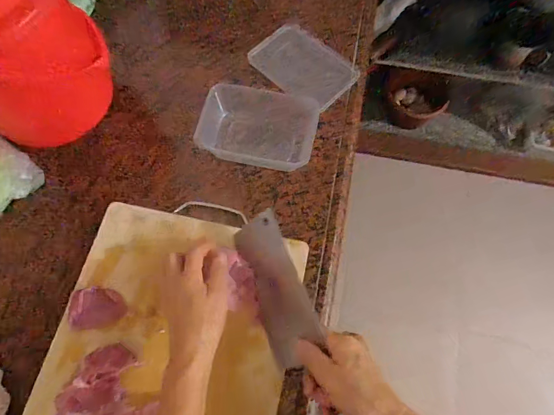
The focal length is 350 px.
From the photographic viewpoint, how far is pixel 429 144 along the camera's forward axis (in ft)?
4.260

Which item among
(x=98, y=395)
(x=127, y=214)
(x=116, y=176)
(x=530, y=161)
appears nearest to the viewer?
(x=98, y=395)

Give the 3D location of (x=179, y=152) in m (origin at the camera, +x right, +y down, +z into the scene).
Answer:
(-0.145, -0.082, 0.524)

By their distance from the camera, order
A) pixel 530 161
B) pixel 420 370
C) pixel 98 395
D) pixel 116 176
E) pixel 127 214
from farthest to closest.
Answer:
1. pixel 420 370
2. pixel 530 161
3. pixel 116 176
4. pixel 127 214
5. pixel 98 395

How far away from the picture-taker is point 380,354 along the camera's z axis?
1.469 m

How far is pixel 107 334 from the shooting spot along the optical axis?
427mm

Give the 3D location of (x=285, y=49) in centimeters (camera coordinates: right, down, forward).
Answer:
(1.3, -25.1, 56.5)

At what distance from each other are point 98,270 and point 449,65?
1045mm

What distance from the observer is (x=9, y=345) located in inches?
17.42

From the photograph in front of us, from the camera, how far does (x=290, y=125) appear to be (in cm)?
52.9

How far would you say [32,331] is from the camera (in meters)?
0.451

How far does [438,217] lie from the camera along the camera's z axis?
53.14 inches

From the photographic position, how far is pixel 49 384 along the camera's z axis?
405 mm

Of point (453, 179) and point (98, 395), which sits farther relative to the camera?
point (453, 179)

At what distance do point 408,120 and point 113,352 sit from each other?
1209 millimetres

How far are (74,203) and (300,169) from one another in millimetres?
324

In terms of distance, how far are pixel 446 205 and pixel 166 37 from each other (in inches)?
44.74

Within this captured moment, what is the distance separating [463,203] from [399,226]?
26.0 centimetres

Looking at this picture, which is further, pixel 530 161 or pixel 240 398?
pixel 530 161

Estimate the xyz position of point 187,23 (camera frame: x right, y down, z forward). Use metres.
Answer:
(-0.152, -0.311, 0.600)

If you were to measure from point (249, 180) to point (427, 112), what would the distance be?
3.257ft

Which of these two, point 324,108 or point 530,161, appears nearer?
point 324,108

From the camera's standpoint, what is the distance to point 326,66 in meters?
0.555
